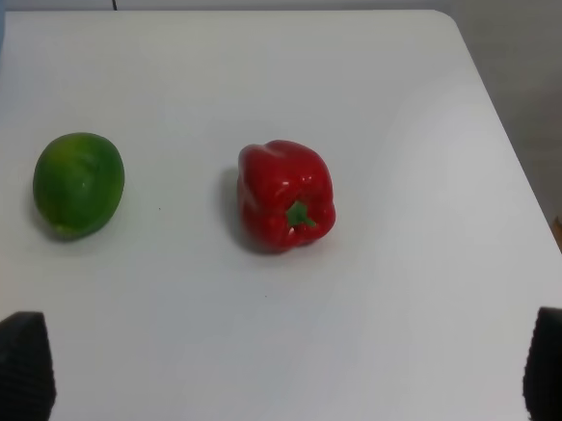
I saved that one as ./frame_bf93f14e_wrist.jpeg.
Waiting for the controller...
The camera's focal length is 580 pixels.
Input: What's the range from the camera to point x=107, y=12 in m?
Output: 0.629 meters
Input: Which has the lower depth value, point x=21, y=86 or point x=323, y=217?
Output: point x=323, y=217
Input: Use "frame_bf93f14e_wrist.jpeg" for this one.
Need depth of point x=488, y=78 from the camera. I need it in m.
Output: 0.788 meters
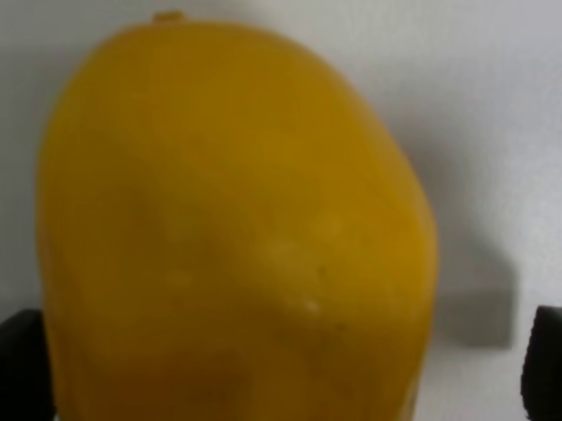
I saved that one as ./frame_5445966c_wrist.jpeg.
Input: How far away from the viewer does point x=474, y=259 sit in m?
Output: 0.130 meters
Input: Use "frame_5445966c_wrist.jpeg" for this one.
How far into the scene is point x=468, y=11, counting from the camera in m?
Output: 0.115 meters
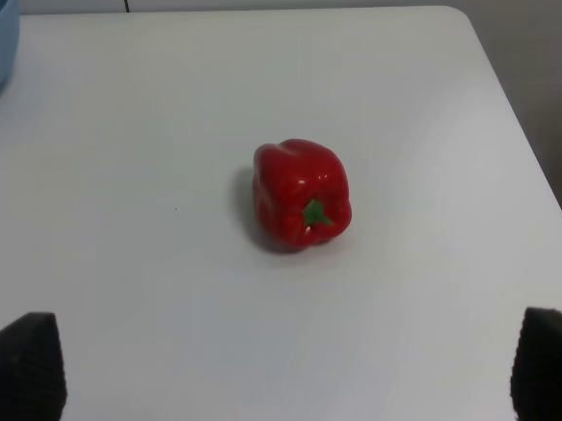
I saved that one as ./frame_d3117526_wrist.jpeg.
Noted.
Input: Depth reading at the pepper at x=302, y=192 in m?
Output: 0.413 meters
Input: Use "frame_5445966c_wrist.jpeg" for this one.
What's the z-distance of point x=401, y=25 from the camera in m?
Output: 0.116 meters
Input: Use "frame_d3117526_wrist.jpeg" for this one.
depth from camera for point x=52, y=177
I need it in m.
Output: 0.486 meters
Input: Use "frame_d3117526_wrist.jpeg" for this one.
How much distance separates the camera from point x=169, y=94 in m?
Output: 0.557 meters
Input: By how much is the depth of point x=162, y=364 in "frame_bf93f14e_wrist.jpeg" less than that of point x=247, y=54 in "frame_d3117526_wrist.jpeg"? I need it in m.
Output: 0.214 meters
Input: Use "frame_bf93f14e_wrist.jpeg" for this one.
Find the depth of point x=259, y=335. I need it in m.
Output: 0.406 meters
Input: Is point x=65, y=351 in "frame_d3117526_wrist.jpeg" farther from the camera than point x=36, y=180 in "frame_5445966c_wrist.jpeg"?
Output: yes
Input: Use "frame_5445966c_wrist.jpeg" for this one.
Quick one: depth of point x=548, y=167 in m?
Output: 0.123 meters
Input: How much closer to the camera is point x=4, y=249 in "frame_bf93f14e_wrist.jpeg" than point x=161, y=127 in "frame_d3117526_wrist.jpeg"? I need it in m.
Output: 0.095 meters
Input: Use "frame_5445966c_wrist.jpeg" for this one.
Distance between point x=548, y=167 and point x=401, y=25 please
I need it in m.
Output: 0.043 meters
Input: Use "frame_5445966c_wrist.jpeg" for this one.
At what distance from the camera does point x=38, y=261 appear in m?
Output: 0.128 meters
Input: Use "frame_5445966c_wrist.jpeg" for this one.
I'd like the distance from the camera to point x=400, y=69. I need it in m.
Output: 0.118 meters
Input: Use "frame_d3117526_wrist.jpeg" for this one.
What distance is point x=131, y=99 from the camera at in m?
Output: 0.551 meters
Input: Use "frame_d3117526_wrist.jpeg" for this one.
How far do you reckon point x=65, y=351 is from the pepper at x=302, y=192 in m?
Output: 0.193 meters
